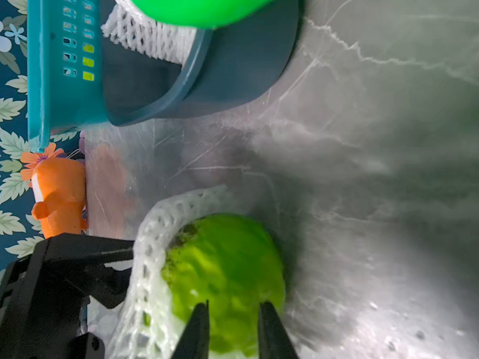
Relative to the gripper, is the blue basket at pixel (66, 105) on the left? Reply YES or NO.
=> YES
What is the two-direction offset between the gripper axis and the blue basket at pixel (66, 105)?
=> Left by 12.2 cm and up by 3.4 cm
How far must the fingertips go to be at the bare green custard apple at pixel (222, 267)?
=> About 2.6 cm
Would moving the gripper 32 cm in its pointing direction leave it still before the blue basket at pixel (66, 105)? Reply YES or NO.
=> NO
